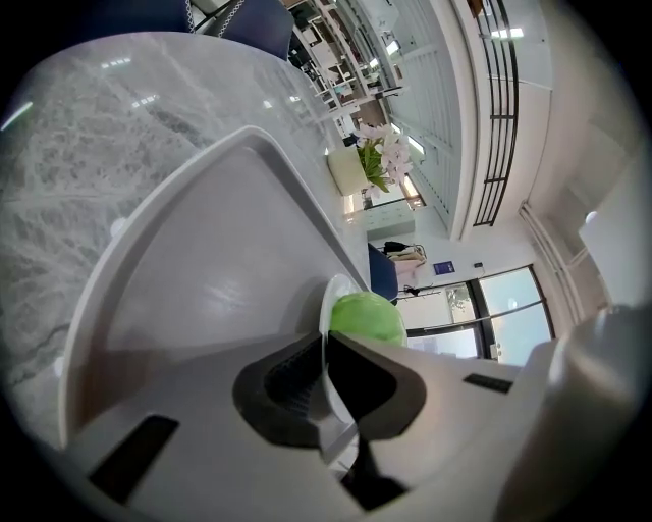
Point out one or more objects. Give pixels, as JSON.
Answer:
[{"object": "cabbage", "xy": [368, 318]}]

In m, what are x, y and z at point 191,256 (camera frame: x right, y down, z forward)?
(-0.075, -0.001, 0.070)

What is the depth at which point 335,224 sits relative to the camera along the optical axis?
1.024ft

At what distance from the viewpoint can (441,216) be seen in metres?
3.474

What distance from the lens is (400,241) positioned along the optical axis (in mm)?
3617

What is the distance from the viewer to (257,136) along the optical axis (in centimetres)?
9.9

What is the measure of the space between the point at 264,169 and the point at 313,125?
32.4 cm

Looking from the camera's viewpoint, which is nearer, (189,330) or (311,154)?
(189,330)

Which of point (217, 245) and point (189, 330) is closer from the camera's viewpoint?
point (189, 330)

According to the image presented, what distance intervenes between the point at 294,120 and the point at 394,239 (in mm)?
4024

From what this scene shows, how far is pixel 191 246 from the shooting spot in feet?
0.233

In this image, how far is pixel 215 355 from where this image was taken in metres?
0.070

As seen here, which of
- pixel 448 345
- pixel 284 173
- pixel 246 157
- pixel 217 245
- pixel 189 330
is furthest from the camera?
pixel 448 345

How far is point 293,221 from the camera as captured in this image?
0.529 feet

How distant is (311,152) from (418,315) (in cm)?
347.4

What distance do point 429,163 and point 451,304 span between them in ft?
11.872

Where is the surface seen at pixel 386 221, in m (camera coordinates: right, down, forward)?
(1.602, -0.944, 3.787)

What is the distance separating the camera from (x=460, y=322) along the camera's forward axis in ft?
7.707
